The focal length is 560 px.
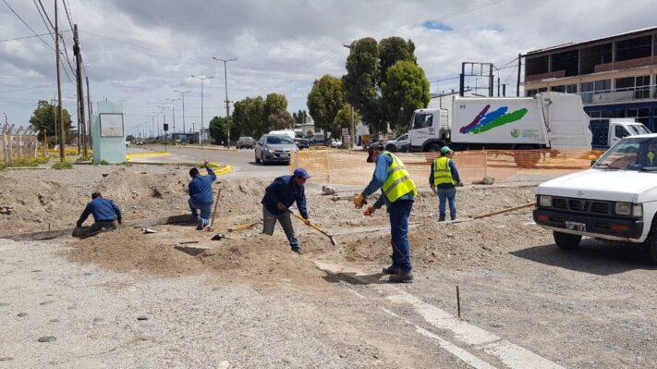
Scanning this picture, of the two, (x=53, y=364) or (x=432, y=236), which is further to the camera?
(x=432, y=236)

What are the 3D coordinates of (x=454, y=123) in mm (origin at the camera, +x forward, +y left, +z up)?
(26266, -5904, 2865)

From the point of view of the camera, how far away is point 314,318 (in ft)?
16.4

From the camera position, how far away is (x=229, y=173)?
2081 cm

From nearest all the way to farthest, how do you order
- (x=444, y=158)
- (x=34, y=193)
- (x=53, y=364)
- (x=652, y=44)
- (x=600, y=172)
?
(x=53, y=364) → (x=600, y=172) → (x=444, y=158) → (x=34, y=193) → (x=652, y=44)

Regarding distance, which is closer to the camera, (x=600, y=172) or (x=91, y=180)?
(x=600, y=172)

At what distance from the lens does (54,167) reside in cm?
2053

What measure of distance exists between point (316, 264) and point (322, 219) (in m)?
4.12

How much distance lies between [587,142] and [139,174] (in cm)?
1949

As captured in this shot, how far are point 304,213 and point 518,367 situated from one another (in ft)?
14.4

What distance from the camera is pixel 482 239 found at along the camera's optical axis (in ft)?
28.6

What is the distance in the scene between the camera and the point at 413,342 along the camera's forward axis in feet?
15.2

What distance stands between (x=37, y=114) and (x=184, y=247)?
222 feet

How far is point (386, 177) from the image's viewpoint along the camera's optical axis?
21.5 ft

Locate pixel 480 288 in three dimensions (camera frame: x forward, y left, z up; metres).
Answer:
(6.52, -1.77, -1.21)

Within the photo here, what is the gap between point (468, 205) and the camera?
1379 centimetres

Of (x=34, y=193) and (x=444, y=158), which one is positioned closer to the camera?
(x=444, y=158)

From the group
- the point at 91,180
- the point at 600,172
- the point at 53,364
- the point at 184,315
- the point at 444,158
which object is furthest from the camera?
the point at 91,180

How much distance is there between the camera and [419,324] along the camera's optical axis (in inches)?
205

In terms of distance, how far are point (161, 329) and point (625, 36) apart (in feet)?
173

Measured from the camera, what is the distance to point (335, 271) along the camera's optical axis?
7441 millimetres

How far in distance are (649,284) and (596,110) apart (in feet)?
156

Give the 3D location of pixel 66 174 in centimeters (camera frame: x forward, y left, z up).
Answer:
(1823, 853, 33)
